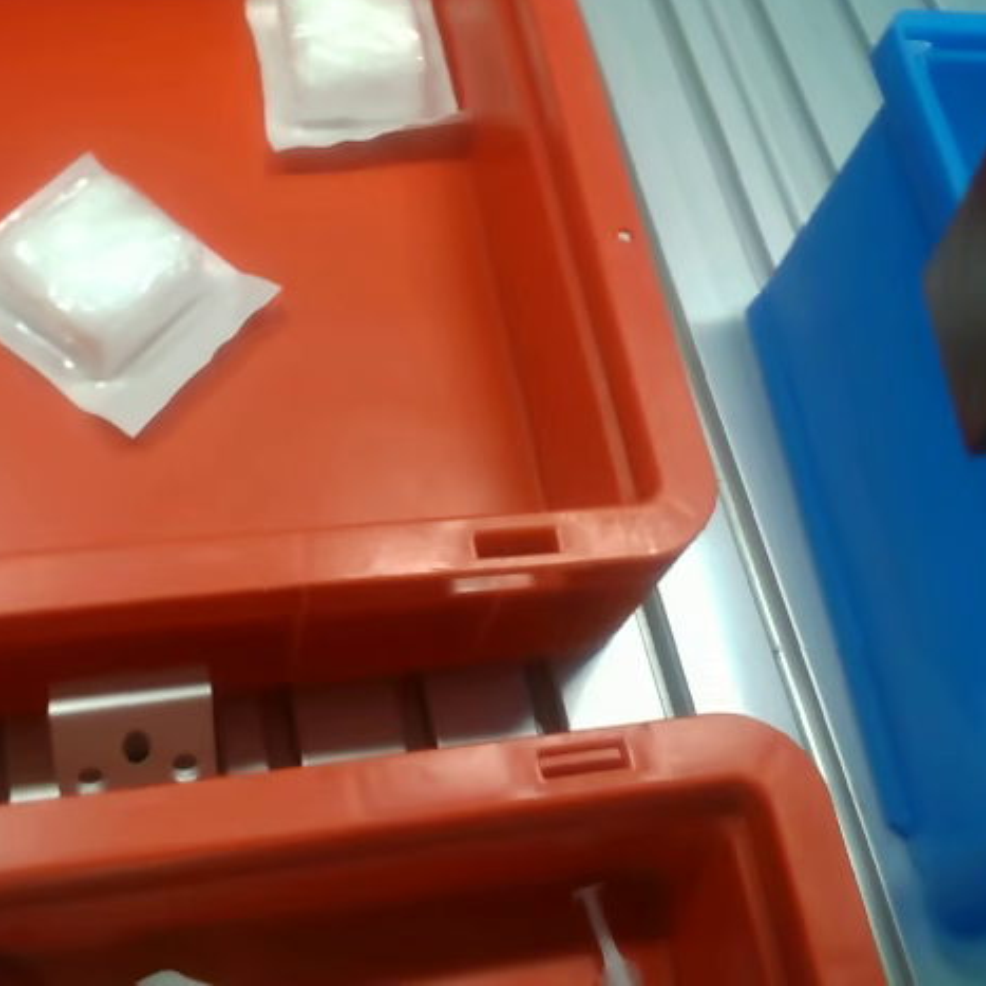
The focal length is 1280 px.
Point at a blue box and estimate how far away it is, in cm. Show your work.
Position in the image: (940, 543)
Endpoints: (889, 27), (946, 925)
Apparent size = √((946 − 889)² + (925 − 27)²) = 900 px
True size ≈ 25.1 cm
Distance from the camera = focal length × true size / apparent size = 1280 × 25.1 / 900 = 35.7 cm
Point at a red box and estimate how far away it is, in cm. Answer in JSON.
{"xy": [438, 463], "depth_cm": 41.5}
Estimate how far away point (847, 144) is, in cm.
50.6
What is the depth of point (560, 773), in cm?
29.3
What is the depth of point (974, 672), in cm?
34.1
